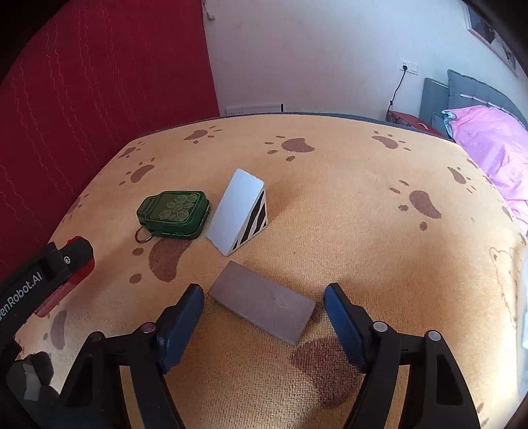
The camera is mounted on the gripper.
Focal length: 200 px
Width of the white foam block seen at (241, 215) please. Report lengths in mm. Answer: roughly 38 mm
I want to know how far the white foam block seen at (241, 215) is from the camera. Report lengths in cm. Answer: roughly 13.6 cm
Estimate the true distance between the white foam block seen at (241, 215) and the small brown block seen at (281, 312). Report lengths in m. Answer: roughly 0.068 m
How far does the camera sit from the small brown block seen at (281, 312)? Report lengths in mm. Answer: roughly 103 mm
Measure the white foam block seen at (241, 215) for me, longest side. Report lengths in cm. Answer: roughly 5.8 cm
